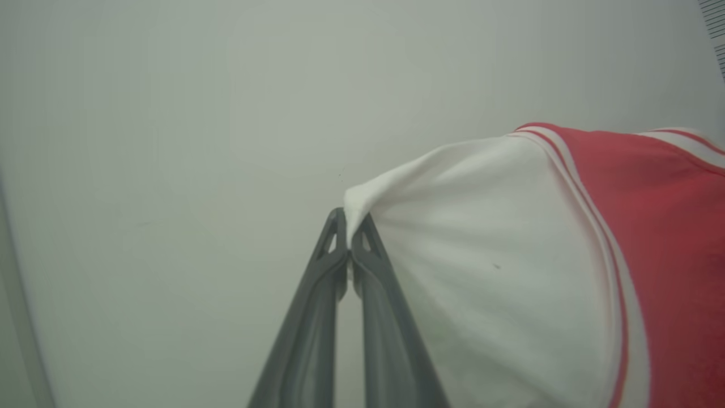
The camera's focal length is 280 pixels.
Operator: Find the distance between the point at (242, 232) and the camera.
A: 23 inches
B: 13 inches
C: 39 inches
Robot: A
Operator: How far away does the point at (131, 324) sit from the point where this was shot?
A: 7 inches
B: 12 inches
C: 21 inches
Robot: C
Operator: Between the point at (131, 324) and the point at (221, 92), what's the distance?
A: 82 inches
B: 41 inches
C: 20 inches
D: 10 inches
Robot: C
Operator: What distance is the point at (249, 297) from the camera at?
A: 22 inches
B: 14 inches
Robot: A
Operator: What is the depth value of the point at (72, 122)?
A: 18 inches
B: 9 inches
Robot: A
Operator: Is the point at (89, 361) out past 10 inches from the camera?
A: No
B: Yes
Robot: B
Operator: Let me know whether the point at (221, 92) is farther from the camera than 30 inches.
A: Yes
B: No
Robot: B
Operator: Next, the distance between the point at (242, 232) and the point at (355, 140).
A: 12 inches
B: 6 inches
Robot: A
